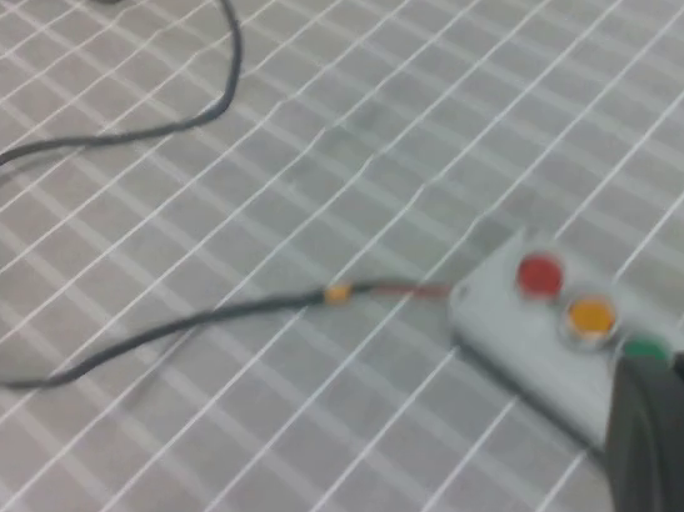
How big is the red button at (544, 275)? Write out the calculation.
Actual span ~ 2.4 cm
Endpoints: (517, 275), (562, 275)
Span in the image = 562 - 517 = 45 px
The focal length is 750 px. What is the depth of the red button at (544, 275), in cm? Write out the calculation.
Depth = focal length * actual span / span in the image = 750 * 2.4 / 45 = 40.0 cm
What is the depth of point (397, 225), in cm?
52.6
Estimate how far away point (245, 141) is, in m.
0.59
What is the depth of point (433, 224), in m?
0.52
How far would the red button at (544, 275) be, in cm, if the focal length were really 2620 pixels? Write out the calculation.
Depth = focal length * actual span / span in the image = 2620 * 2.4 / 45 = 139.7 cm
